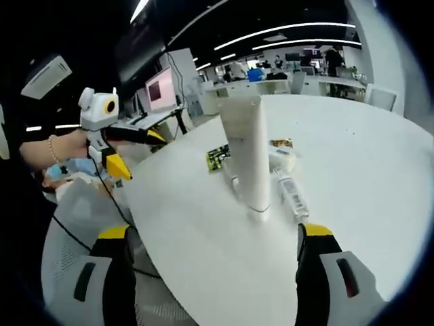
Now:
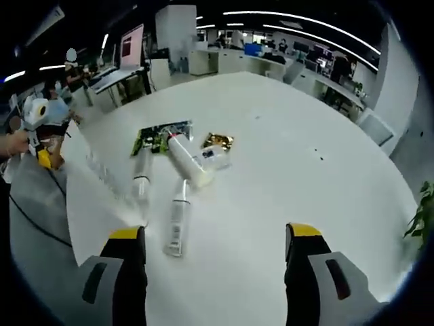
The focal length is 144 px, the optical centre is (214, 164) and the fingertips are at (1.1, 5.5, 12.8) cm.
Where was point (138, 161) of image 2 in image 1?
[227, 169]
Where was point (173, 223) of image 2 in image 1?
[290, 194]
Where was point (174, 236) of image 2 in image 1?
[296, 201]
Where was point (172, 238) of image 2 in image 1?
[295, 203]
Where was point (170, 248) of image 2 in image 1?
[297, 211]
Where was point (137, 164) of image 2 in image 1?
[228, 171]
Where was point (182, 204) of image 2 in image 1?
[289, 180]
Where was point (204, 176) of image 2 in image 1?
[290, 163]
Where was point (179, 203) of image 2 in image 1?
[285, 180]
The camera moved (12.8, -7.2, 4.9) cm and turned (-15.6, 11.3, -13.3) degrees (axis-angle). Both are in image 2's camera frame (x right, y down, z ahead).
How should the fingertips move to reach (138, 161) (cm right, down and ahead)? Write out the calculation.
Same point in image 1: (227, 169)
Lens distortion: too large to triangulate
Depth ≈ 26.1 cm
Right of the camera ≈ -15.3 cm
Down from the camera ≈ -0.6 cm
Offset = (right, down, depth) − fingertips = (-15.3, -0.6, 26.1) − (1.1, 5.5, 12.8) = (-16.4, -6.1, 13.3) cm
Would closing now pinch that exact spot? no
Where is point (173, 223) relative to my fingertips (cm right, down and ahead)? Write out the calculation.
Same point in image 1: (290, 194)
Lens distortion: too large to triangulate
Depth ≈ 18.3 cm
Right of the camera ≈ -5.7 cm
Down from the camera ≈ 8.2 cm
Offset = (right, down, depth) − fingertips = (-5.7, 8.2, 18.3) − (1.1, 5.5, 12.8) = (-6.8, 2.7, 5.5) cm
Would closing now pinch that exact spot? no
